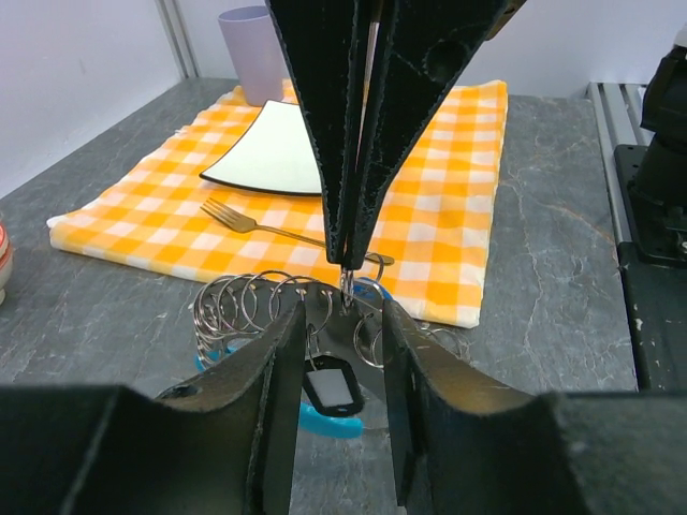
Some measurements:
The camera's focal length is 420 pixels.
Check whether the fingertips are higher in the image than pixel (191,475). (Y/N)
Y.

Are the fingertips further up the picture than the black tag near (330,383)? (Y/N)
Y.

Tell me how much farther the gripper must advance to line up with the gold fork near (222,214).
Around 0.243 m to go.

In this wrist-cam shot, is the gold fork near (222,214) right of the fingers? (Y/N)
N

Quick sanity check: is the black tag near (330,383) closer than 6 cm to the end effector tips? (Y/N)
Y

